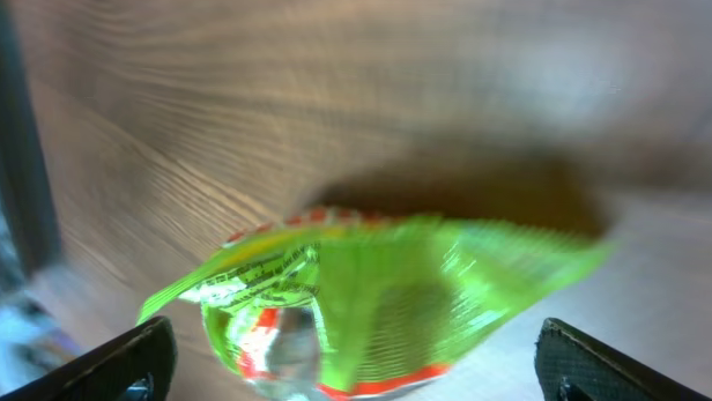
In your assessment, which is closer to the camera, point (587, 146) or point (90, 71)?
point (587, 146)

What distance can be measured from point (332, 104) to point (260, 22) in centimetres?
5.6

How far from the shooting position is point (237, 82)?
0.647ft

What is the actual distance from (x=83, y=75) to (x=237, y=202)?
0.613 feet

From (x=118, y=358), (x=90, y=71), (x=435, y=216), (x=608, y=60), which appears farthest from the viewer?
(x=90, y=71)

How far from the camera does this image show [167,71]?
0.229 metres

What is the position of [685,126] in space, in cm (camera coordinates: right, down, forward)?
(9.2, -2.1, 10.4)

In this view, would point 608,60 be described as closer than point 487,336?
Yes

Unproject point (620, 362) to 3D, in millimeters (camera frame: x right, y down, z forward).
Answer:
(49, 30, 69)

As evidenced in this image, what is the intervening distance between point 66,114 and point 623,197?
409mm

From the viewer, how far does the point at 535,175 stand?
0.423 ft

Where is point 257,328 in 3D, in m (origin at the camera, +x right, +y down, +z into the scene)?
(-0.039, 0.051, 0.148)

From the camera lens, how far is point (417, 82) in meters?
0.143

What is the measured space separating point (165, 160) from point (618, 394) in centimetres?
26.8

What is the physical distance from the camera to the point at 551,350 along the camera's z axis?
0.289 feet

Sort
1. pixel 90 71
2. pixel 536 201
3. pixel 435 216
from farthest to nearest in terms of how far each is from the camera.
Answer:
pixel 90 71, pixel 435 216, pixel 536 201

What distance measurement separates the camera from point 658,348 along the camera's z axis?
122mm

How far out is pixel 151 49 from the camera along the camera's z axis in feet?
0.760

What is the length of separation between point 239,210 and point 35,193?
36.1cm

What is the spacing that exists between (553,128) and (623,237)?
0.041 meters

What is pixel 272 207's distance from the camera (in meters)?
0.209

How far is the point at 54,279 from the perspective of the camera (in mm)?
495

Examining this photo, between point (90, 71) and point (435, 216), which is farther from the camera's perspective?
point (90, 71)
